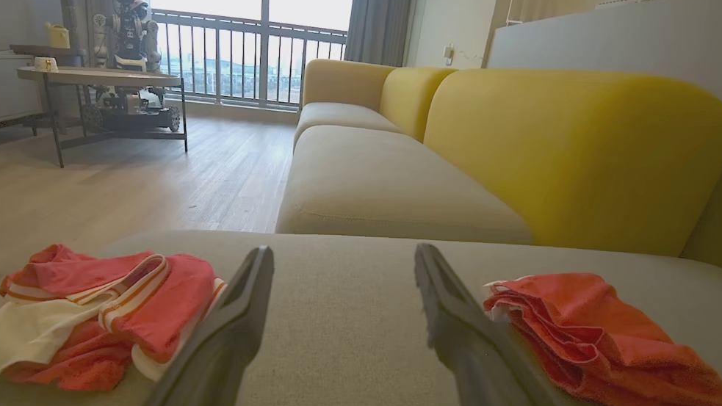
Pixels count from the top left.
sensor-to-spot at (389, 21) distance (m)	3.718
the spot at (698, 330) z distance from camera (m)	0.415
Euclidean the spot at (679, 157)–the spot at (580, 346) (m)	0.689
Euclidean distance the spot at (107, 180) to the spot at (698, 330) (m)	2.115
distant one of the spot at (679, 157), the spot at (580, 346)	spot at (679, 157)
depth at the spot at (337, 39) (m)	3.944
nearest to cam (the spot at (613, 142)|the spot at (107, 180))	spot at (613, 142)
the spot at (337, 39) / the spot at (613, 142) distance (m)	3.672
